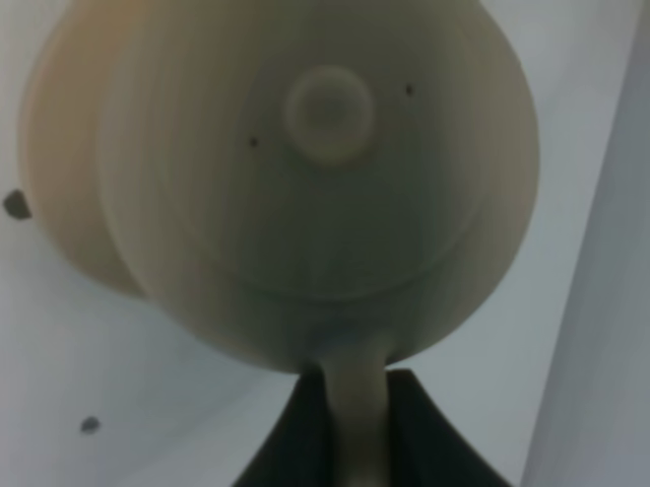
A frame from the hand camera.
Estimate how far from the lens pixel (564, 129) is. Measure in cm.
Answer:
Approx. 29.1 cm.
how far away is pixel (34, 48) from the camera in this shot
Measure in cm.
Answer:
Approx. 15.4 cm.
From the camera's point of view, is pixel (27, 46) more than 7 cm away?
Answer:
Yes.
How far off is pixel (44, 126) from whoever took this picture? Measure in cm.
Answer:
Approx. 16.1 cm.
If you measured straight from pixel (44, 126) to pixel (76, 86) with a ruler, what would you get? Measure in cm.
Answer:
Approx. 1.3 cm.
Quick one: pixel (76, 86) or pixel (431, 370), which is farther out from the camera?
Answer:
Pixel (431, 370).
Tell me how far into the scene pixel (148, 453) sits, measured from the camera. Measure in cm.
Answer:
Approx. 24.0 cm.
What is the Euclidean distance between pixel (34, 48) and pixel (148, 453)? Measure in cm.
Answer:
Approx. 15.5 cm.
